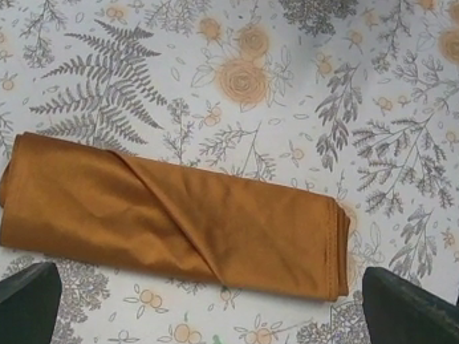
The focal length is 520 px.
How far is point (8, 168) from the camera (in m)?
0.35
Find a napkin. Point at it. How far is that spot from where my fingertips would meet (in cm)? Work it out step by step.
Where the fingertips would meet: at (208, 277), depth ≈ 14.9 cm
Napkin: at (78, 202), depth ≈ 36.3 cm
Forward = object depth - fingertip depth = 36.3 - 14.9 = 21.4 cm
Right of the fingertips ≈ -9.3 cm
Down from the fingertips ≈ -2.6 cm
Total distance = √(forward² + right² + down²) = √(21.4² + (-9.3)² + (-2.6)²) = 23.5 cm
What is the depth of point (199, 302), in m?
0.38
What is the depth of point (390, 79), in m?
0.47
